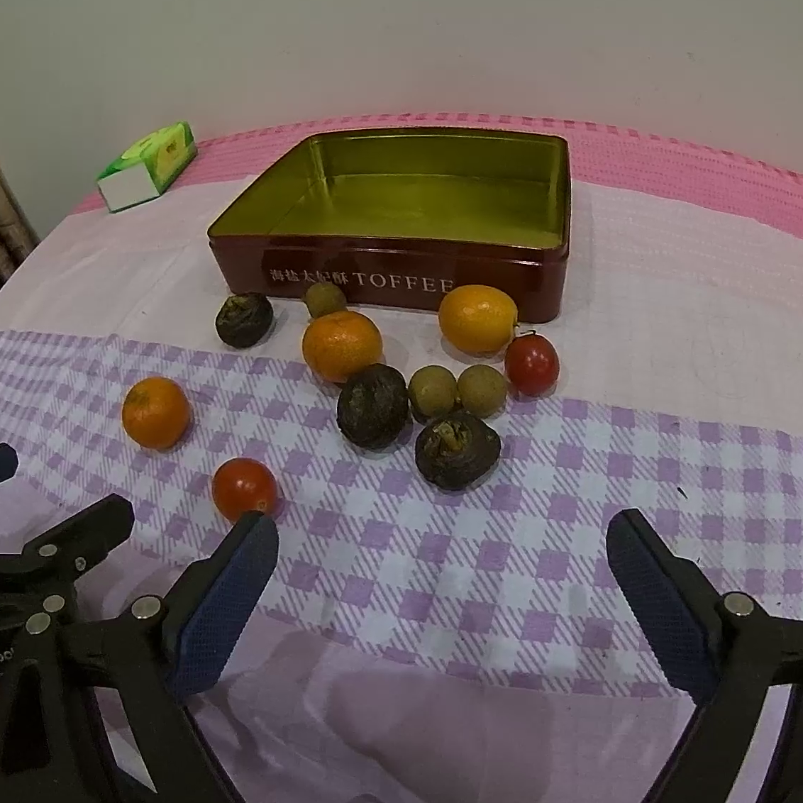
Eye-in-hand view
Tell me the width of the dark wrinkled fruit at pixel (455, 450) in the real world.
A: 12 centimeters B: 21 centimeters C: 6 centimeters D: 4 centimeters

D

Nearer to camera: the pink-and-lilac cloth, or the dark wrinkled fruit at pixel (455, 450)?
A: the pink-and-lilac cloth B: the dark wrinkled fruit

A

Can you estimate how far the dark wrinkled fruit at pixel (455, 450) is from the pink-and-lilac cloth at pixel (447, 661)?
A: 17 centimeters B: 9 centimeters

B

